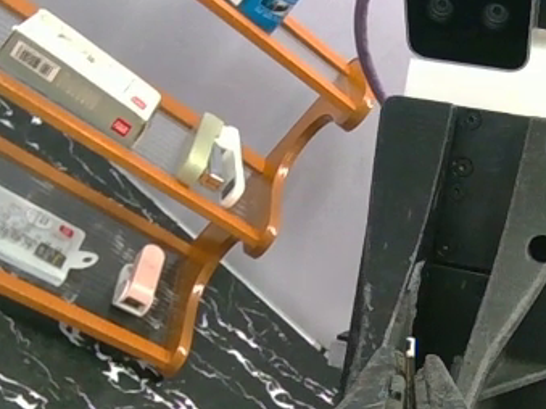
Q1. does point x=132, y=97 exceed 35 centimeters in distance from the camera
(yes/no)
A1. yes

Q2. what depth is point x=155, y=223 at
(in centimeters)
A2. 83.2 centimeters

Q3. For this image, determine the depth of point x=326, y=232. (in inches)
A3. 33.9 inches

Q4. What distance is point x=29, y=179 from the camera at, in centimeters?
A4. 73.3 centimeters

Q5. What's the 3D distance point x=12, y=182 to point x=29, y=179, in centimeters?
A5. 2.5 centimeters

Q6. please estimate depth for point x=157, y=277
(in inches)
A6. 26.8 inches

